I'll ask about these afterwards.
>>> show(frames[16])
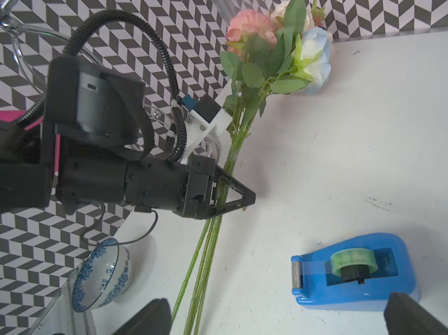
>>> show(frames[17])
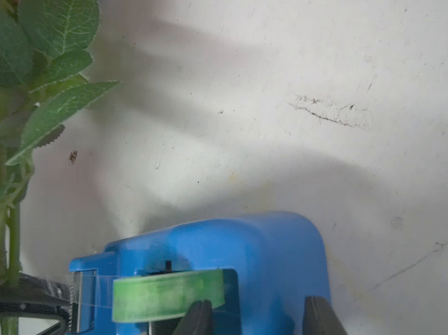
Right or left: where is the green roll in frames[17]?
left
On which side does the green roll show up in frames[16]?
right
